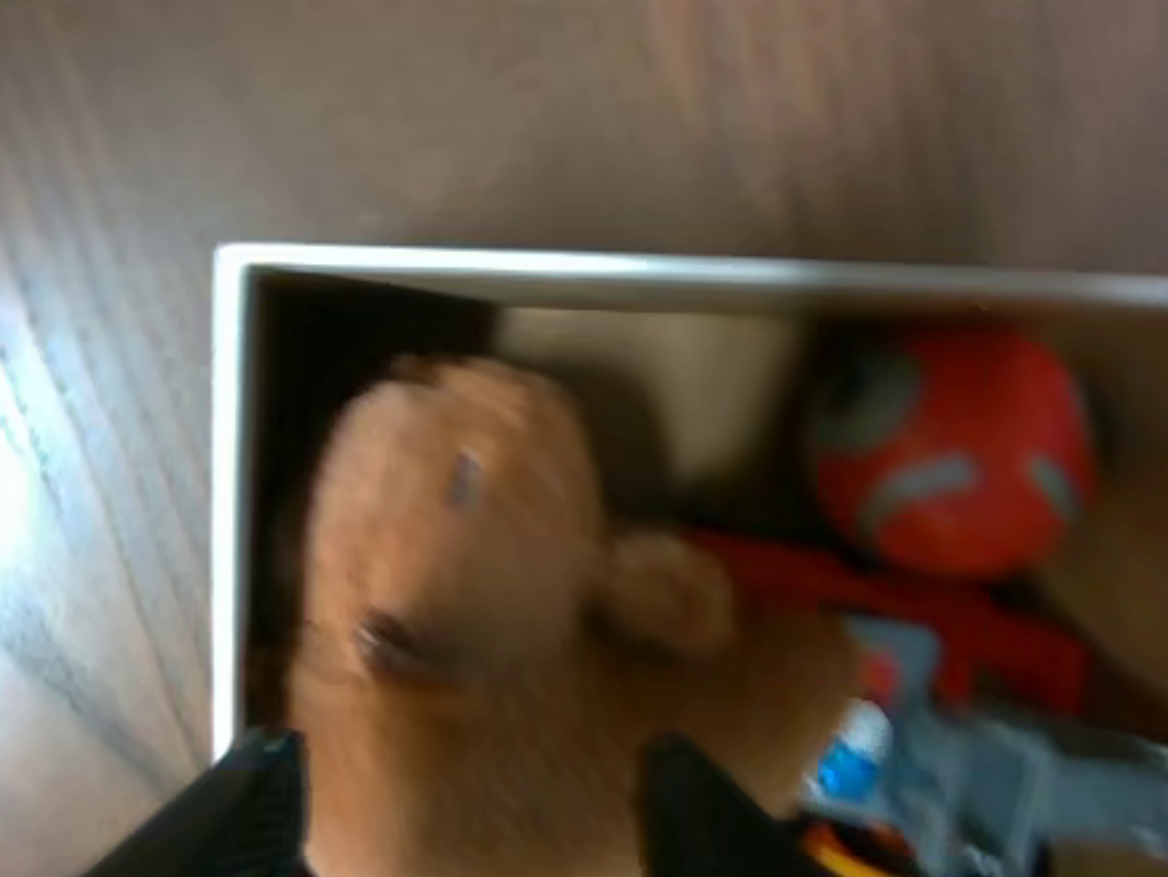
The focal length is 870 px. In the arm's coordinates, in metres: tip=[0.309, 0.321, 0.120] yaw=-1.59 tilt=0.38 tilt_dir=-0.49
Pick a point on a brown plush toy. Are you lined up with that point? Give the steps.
Brown plush toy: pixel (525, 637)
Spot straight below the gripper: (432, 705)
Offset right in the picture ~ 0.015 m
Offset up in the picture ~ 0.008 m
Picture right, in the arm's axes = (cos(yaw), sin(yaw)) = (cos(-1.59), sin(-1.59)) = (-0.019, -1.000)
Picture up, in the arm's axes = (-sin(yaw), cos(yaw)) = (1.000, -0.019)
Move = offset right * picture right + offset up * picture up = 0.015 * (-0.019, -1.000) + 0.008 * (1.000, -0.019) = (0.008, -0.015) m
Goal = tip + move = (0.309, 0.321) + (0.008, -0.015) = (0.317, 0.306) m
Distance to move = sqrt(0.008**2 + (-0.015)**2) = 0.017 m
Lined up (within 0.02 m)? 0.017 < 0.02, so yes
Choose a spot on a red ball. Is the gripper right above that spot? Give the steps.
Red ball: pixel (947, 429)
Spot straight below the gripper: (432, 705)
Offset right in the picture ~ 0.109 m
Offset up in the picture ~ 0.038 m
Picture right, in the arm's axes = (cos(yaw), sin(yaw)) = (cos(-1.59), sin(-1.59)) = (-0.019, -1.000)
Picture up, in the arm's axes = (-sin(yaw), cos(yaw)) = (1.000, -0.019)
Move = offset right * picture right + offset up * picture up = 0.109 * (-0.019, -1.000) + 0.038 * (1.000, -0.019) = (0.036, -0.110) m
Goal = tip + move = (0.309, 0.321) + (0.036, -0.110) = (0.345, 0.211) m
Distance to move = sqrt(0.036**2 + (-0.110)**2) = 0.116 m
Lined up (within 0.02 m)? 0.116 >= 0.02, so no
